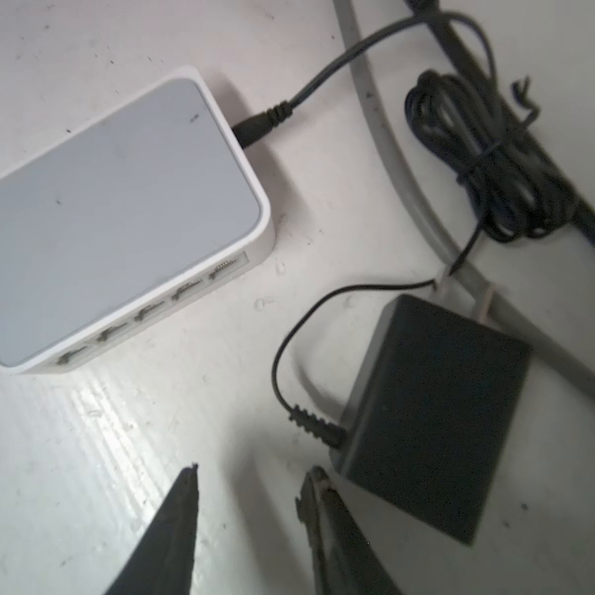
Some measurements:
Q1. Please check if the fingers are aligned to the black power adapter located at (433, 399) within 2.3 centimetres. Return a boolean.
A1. False

